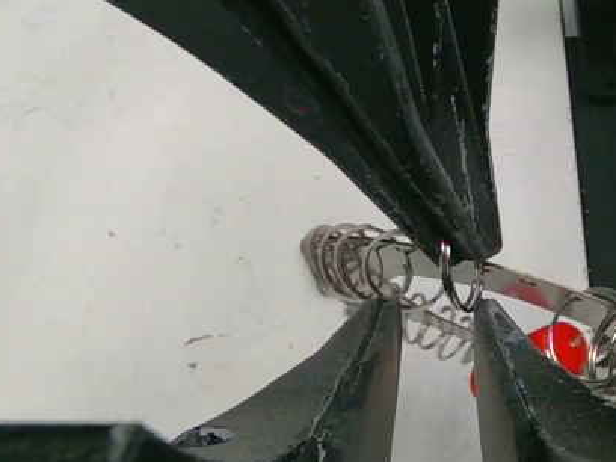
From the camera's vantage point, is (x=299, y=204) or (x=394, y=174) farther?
(x=299, y=204)

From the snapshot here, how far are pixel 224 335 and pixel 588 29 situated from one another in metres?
0.30

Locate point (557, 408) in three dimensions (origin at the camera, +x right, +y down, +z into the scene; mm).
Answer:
(32, 23, 80)

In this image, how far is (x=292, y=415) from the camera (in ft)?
0.27

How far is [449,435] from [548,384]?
9.88 inches

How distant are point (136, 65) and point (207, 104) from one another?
7.9 cm

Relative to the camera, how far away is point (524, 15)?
43.9cm

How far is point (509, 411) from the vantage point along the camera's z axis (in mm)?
81

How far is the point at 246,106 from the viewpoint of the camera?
0.47 m

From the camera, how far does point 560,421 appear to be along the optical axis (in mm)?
75

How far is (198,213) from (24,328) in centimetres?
12.4

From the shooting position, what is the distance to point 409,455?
32.6 centimetres

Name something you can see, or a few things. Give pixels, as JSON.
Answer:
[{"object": "keyring", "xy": [615, 337]}]

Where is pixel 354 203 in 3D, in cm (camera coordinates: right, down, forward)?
(3.0, -1.7, 41.0)

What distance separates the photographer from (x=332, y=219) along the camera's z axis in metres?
0.41

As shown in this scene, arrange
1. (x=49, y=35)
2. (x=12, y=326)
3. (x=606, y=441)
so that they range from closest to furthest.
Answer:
(x=606, y=441)
(x=12, y=326)
(x=49, y=35)

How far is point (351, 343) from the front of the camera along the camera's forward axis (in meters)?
0.11

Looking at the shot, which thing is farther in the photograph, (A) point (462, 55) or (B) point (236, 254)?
(B) point (236, 254)
